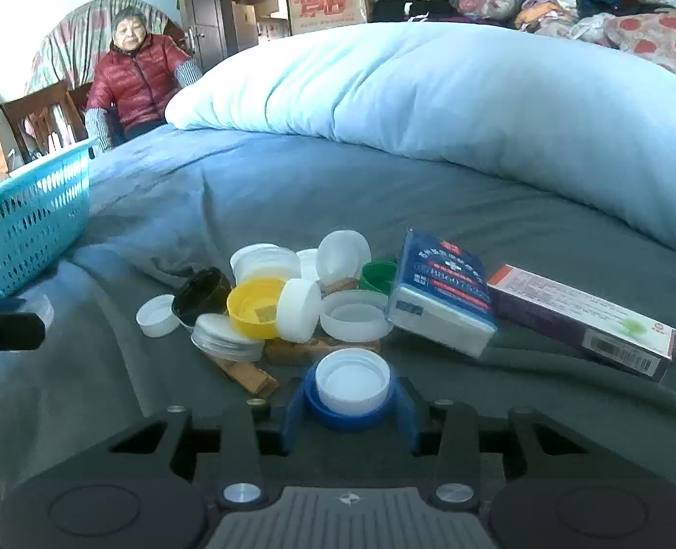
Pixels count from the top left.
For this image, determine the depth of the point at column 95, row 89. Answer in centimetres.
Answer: about 130.8 centimetres
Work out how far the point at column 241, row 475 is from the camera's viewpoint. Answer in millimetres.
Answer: about 58 millimetres
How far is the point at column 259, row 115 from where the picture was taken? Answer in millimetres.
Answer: about 654 millimetres
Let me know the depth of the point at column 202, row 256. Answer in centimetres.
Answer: about 28.3 centimetres
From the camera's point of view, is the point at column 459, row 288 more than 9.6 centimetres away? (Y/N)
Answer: Y
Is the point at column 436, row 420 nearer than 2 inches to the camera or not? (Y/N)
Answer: N
